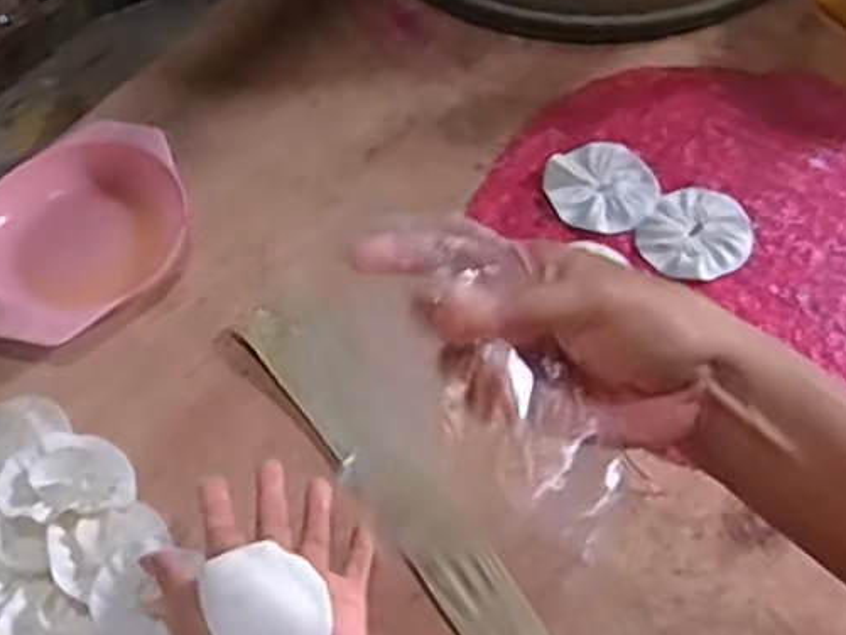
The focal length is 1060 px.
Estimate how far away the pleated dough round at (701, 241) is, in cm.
70.9
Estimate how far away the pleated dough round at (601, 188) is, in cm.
73.6
